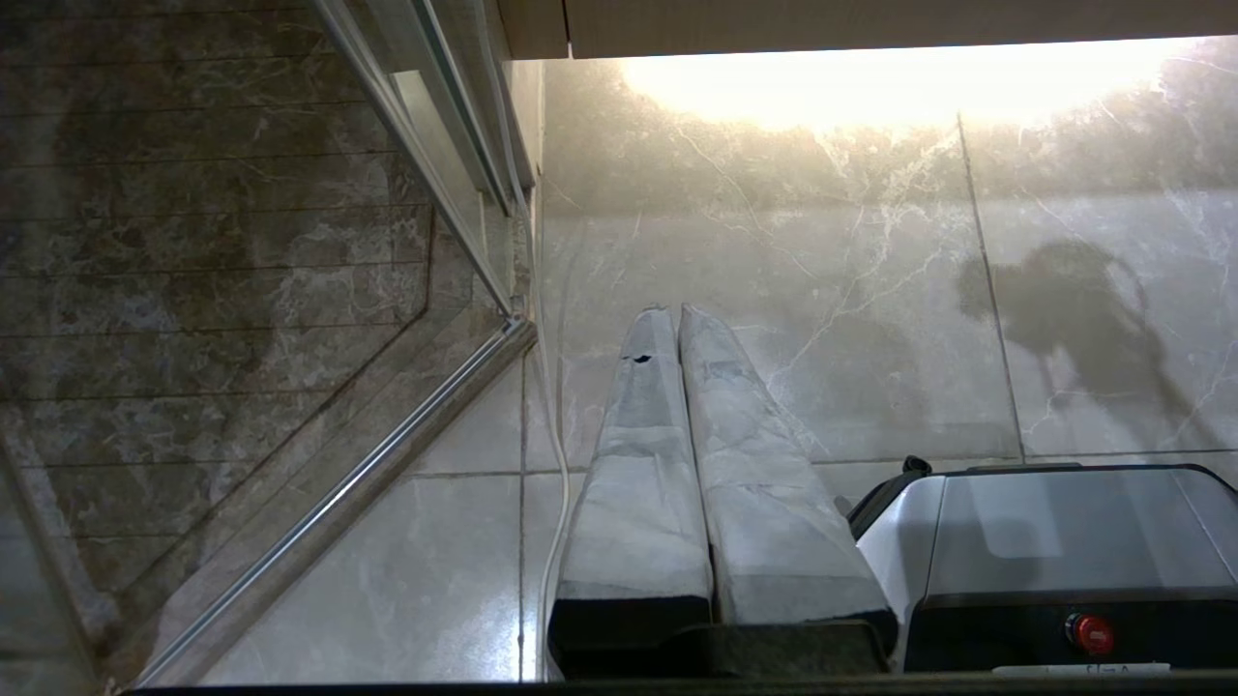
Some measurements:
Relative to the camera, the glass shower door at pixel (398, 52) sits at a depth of 40.1 centimetres.
